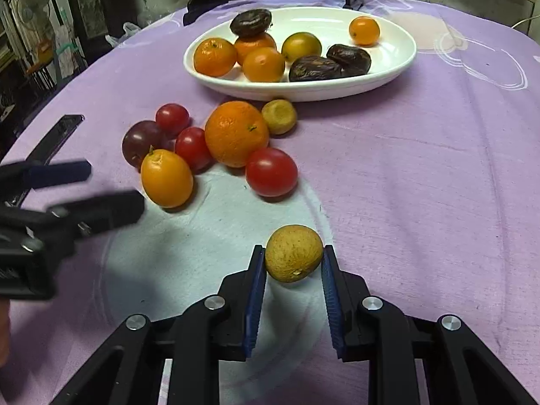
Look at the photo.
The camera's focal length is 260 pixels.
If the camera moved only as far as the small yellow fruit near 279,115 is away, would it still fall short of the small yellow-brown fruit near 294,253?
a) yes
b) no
b)
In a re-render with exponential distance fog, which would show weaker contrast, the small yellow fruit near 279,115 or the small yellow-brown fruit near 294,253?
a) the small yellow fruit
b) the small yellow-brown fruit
a)
